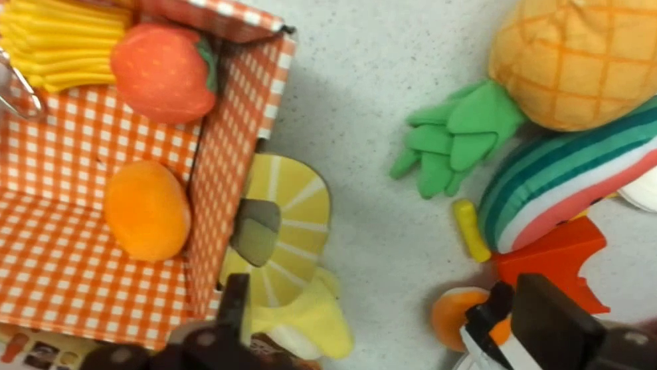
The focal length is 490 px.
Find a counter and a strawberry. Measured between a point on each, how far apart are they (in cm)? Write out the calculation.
Counter: at (382, 275), depth ≈ 37.8 cm
Strawberry: at (163, 72), depth ≈ 23.4 cm
Gap in the image plane ≈ 17.4 cm
Depth gap = 37.8 − 23.4 = 14.4 cm
Distance = √(gap in the image plane² + depth gap²) = √(17.4² + 14.4²) = 22.6 cm
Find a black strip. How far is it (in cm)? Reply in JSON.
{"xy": [484, 319], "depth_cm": 34.3}
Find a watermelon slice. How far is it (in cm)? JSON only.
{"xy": [577, 179], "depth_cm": 27.3}
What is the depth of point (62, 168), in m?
0.308
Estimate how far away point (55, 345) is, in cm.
26.7
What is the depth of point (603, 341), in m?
0.116
